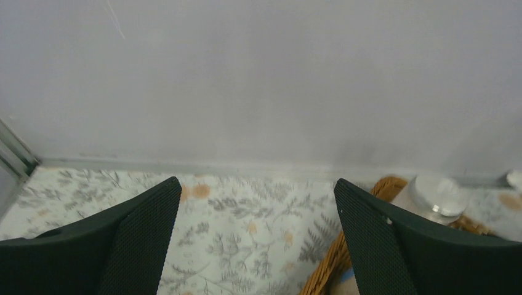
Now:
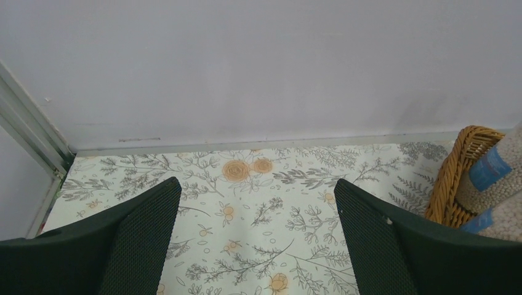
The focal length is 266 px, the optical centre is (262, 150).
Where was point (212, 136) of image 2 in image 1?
[163, 158]
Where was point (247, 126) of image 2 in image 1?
[194, 154]
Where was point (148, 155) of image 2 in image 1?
[102, 171]
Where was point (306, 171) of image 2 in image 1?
[238, 200]
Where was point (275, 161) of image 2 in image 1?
[213, 188]
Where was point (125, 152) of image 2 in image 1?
[84, 165]
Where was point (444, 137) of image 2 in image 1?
[378, 179]
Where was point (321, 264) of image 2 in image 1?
[226, 288]
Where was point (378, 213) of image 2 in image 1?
on the gripper
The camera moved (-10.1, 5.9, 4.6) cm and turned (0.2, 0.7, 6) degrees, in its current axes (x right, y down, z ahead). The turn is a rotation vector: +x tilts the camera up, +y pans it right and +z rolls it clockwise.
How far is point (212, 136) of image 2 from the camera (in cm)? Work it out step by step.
Same point in image 1: (163, 158)
Lens distortion: small
With the camera's turn undone = (163, 158) rotated by (-0.2, -0.7, -6) degrees = (161, 169)
Disparity in x = 161 - 212 = -51 px
Pixels from centre = 161 - 262 = -101 px
Depth = (focal length * move right - pixels from centre * move ahead) / disparity = (266 * (-10.1) - (-101) * 4.6) / (-51) = (-2686.6 - (-464.6)) / (-51) = -2222 / (-51) = 43.6 cm
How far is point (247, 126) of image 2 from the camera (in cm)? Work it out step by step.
Same point in image 1: (194, 154)
Lens distortion: small
With the camera's turn undone = (194, 154) rotated by (-0.2, -0.7, -6) degrees = (191, 162)
Disparity in x = 191 - 247 = -56 px
Pixels from centre = 191 - 262 = -71 px
Depth = (focal length * move right - pixels from centre * move ahead) / disparity = (266 * (-10.1) - (-71) * 4.6) / (-56) = (-2686.6 - (-326.6)) / (-56) = -2360 / (-56) = 42.1 cm
